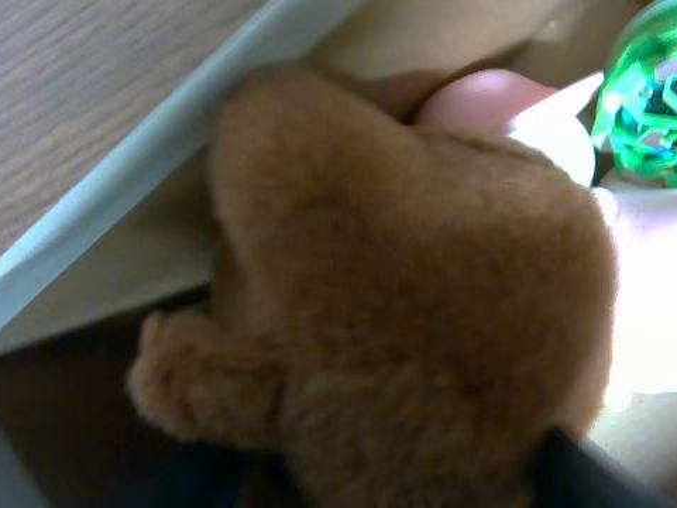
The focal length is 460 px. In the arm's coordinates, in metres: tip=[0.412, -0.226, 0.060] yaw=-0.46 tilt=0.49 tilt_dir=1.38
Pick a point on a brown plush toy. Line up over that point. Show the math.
Brown plush toy: pixel (394, 353)
Where the gripper would land: (373, 417)
Gap right in the picture ≈ 0.007 m
Gap up in the picture ≈ 0.018 m
Picture right, in the arm's axes = (cos(yaw), sin(yaw)) = (cos(-0.46), sin(-0.46)) = (0.896, -0.444)
Picture up, in the arm's axes = (-sin(yaw), cos(yaw)) = (0.444, 0.896)
Move = gap right * picture right + gap up * picture up = 0.007 * (0.896, -0.444) + 0.018 * (0.444, 0.896) = (0.014, 0.013) m
New position = tip + move = (0.412, -0.226) + (0.014, 0.013) = (0.426, -0.213) m
Distance to move = sqrt(0.014^2 + 0.013^2) = 0.019 m
Lined up to begin with (within 0.02 m)? 0.019 < 0.02, so yes
